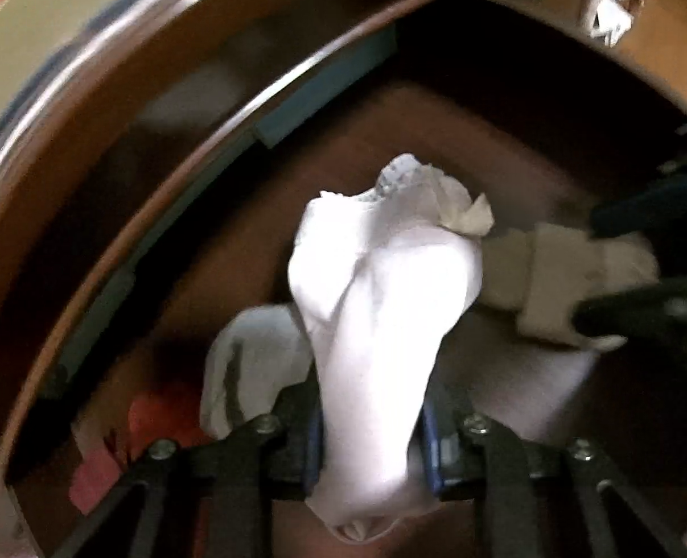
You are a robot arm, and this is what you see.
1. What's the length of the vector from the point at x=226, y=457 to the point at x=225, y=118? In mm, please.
94 mm.
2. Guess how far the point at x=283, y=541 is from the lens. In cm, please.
14.4 cm.
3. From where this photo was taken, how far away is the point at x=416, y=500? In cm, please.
8.4 cm.
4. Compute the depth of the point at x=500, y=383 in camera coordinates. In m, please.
0.145 m.
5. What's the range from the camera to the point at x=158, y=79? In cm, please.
6.7 cm.
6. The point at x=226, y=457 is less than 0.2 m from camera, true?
Yep.
